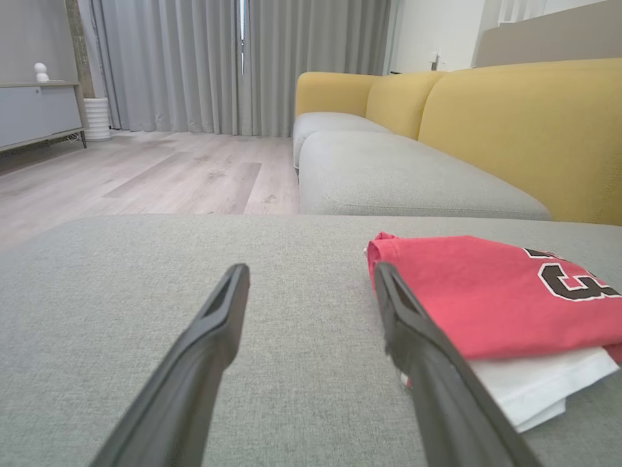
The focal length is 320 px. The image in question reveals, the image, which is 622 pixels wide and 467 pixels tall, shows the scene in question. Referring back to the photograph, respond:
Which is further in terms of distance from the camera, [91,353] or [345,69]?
[345,69]

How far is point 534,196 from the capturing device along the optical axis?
0.82 m

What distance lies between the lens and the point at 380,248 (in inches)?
10.11

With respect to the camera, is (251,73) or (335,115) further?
(251,73)

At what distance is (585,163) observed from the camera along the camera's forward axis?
0.69 m

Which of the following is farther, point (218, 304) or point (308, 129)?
point (308, 129)

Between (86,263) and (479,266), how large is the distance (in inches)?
15.00

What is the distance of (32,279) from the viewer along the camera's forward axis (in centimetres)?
29.7

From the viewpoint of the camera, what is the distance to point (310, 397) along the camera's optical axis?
0.20 metres

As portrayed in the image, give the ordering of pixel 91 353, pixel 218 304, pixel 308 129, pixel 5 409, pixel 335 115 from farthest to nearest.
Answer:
1. pixel 335 115
2. pixel 308 129
3. pixel 91 353
4. pixel 5 409
5. pixel 218 304

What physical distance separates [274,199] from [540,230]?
4.293ft

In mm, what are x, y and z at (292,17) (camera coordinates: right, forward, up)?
(-180, 3133, 2103)

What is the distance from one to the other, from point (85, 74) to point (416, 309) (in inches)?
137.14

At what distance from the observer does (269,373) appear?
0.682 ft

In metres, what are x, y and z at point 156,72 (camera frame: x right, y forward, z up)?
(-1.568, 3.239, 1.637)

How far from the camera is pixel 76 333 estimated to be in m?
0.23

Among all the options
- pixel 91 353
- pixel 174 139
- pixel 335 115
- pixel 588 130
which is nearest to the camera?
pixel 91 353

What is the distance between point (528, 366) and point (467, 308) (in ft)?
0.17

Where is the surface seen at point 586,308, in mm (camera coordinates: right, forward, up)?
(212, 236, -58)

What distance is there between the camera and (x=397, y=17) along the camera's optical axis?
2929 millimetres

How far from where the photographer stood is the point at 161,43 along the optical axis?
3144mm

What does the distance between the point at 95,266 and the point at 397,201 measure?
0.55 m

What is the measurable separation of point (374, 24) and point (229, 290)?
3803 mm
